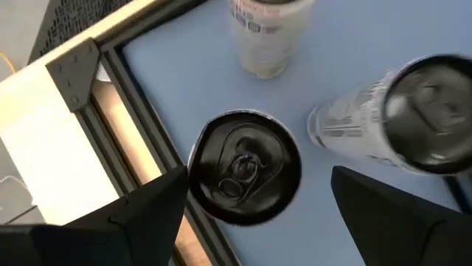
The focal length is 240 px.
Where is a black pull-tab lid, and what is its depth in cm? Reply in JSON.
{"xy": [245, 163], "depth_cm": 10.6}
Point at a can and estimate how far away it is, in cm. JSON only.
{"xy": [399, 122], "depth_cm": 10.6}
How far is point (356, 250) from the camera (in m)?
0.252
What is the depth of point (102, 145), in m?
0.248
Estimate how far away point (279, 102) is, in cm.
25.4
